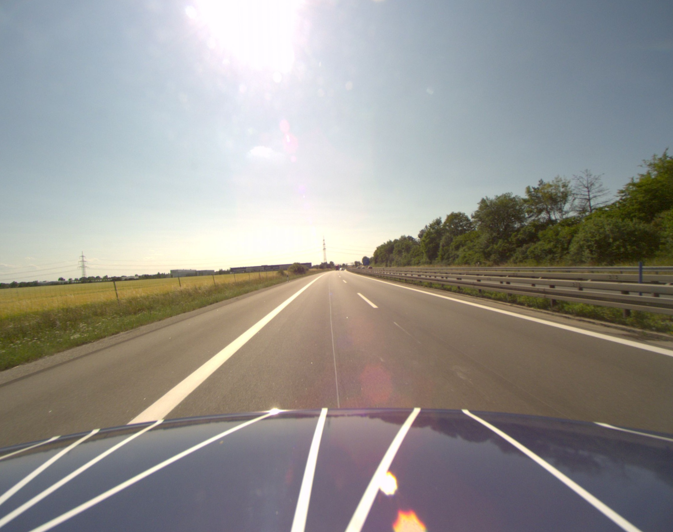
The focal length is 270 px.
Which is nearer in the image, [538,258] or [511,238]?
[538,258]

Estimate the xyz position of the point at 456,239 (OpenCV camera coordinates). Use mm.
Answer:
(25170, -5602, 59049)

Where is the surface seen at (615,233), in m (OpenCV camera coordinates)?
(23.80, -2.70, 24.61)

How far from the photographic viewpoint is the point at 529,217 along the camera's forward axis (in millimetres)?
41598

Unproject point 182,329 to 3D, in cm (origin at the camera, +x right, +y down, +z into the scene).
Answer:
(-453, 185, 777)

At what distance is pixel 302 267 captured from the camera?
7629cm

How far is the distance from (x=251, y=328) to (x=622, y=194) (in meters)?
38.4

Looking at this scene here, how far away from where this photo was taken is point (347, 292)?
1788 cm

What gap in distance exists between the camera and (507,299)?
10545mm

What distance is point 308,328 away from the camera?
7.47 meters

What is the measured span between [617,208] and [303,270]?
64.0 metres

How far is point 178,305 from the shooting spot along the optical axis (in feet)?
46.8

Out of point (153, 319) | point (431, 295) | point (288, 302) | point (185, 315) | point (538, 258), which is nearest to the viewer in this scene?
point (153, 319)

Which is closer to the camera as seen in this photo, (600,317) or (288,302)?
(600,317)

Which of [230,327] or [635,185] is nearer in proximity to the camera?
[230,327]

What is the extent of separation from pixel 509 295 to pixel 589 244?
24.1 m

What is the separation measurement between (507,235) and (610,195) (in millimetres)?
11266

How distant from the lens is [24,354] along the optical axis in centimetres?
627

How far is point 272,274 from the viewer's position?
43414mm

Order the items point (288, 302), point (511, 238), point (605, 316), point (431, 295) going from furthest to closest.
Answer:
point (511, 238) > point (431, 295) > point (288, 302) > point (605, 316)

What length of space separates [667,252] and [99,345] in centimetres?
3424

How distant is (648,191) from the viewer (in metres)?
27.2

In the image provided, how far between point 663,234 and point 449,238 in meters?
40.8
